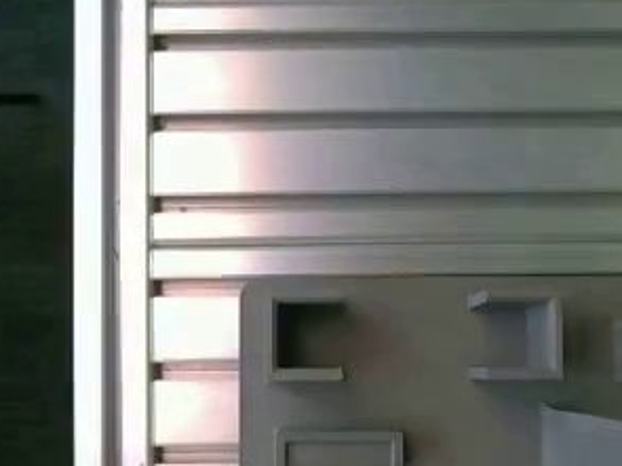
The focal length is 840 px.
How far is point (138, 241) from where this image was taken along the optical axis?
0.41 metres

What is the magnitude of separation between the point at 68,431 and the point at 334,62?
954 millimetres

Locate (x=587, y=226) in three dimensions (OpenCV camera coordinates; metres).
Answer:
(0.133, -0.003, 0.405)

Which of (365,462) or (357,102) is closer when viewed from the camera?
(365,462)

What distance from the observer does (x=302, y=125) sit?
0.42 meters

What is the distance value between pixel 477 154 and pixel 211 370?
16.5 cm

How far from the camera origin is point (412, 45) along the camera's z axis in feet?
1.38

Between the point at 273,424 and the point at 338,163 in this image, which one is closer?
the point at 273,424

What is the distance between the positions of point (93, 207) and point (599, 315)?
247 millimetres

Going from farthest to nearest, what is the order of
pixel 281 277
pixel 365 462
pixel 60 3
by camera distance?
pixel 60 3, pixel 281 277, pixel 365 462

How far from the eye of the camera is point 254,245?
15.97 inches

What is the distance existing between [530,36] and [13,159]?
3.373ft

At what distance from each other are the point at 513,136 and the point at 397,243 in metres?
0.08

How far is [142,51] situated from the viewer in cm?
41.9

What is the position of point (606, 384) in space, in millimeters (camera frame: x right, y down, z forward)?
(139, 72, 388)

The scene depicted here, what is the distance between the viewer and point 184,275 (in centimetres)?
40.4

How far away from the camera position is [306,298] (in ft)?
1.18

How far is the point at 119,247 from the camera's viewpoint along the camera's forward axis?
1.345 ft

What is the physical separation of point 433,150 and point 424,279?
2.49 inches

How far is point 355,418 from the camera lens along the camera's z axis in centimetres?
38.5

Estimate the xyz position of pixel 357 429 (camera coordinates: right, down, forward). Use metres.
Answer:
(0.022, 0.092, 0.384)

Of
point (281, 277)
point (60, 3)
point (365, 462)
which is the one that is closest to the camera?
point (365, 462)

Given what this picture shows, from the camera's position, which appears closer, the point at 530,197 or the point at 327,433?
the point at 327,433
